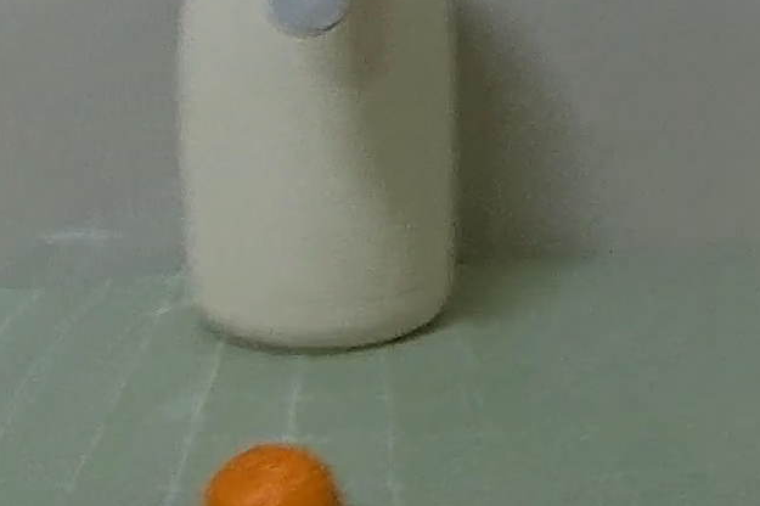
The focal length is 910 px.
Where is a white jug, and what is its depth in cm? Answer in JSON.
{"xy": [317, 88], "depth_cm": 35.4}
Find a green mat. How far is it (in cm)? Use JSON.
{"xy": [688, 453], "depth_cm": 31.8}
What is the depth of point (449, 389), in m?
0.37
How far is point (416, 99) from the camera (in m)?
0.38
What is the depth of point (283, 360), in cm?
39.2
